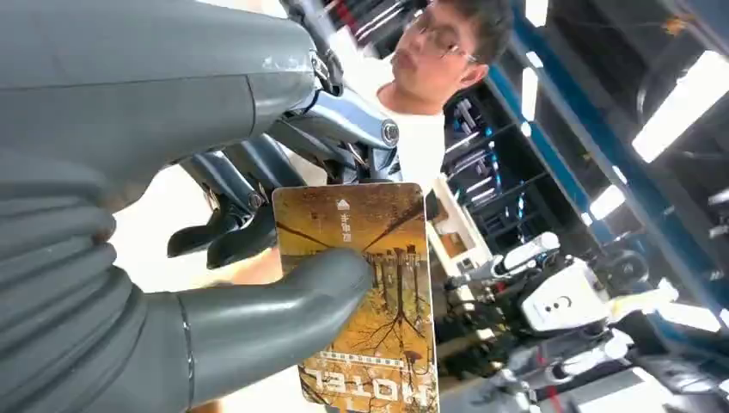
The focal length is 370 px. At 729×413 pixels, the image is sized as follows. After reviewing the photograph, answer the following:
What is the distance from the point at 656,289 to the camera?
65.66 inches

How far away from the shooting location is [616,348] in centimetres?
172.9

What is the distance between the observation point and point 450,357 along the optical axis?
7.458 feet

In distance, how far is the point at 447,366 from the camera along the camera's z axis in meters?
2.279
